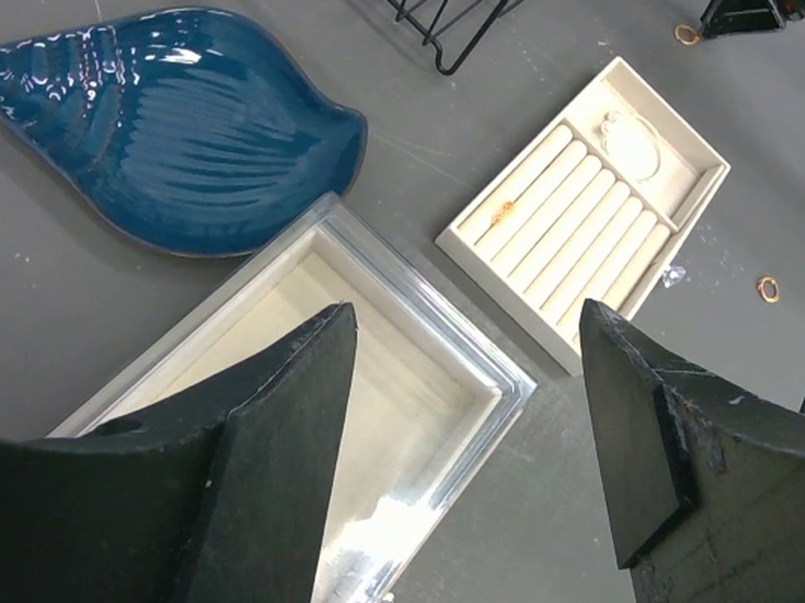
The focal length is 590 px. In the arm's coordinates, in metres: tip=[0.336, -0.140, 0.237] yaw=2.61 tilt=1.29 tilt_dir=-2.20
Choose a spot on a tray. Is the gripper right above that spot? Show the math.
Tray: at (596, 207)
Spot straight below the gripper: (359, 408)
Gap right in the image ~ 0.169 m
Gap up in the image ~ 0.157 m
Image right, in the arm's axes = (cos(yaw), sin(yaw)) = (cos(2.61), sin(2.61)) = (-0.862, 0.507)
Image up, in the arm's axes = (-sin(yaw), cos(yaw)) = (-0.507, -0.862)
Move = gap right * image right + gap up * image up = 0.169 * (-0.862, 0.507) + 0.157 * (-0.507, -0.862) = (-0.225, -0.050) m
Goal = tip + move = (0.336, -0.140) + (-0.225, -0.050) = (0.111, -0.190) m
Distance to move = sqrt((-0.225)**2 + (-0.050)**2) = 0.230 m
Lined up (within 0.02 m)? 0.230 >= 0.02, so no
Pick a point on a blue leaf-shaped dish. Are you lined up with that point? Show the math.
Blue leaf-shaped dish: at (177, 116)
Spot straight below the gripper: (359, 408)
Gap right in the image ~ -0.121 m
Gap up in the image ~ 0.167 m
Image right, in the arm's axes = (cos(yaw), sin(yaw)) = (cos(2.61), sin(2.61)) = (-0.862, 0.507)
Image up, in the arm's axes = (-sin(yaw), cos(yaw)) = (-0.507, -0.862)
Move = gap right * image right + gap up * image up = -0.121 * (-0.862, 0.507) + 0.167 * (-0.507, -0.862) = (0.020, -0.205) m
Goal = tip + move = (0.336, -0.140) + (0.020, -0.205) = (0.356, -0.345) m
Distance to move = sqrt(0.020**2 + (-0.205)**2) = 0.206 m
Lined up (within 0.02 m)? 0.206 >= 0.02, so no
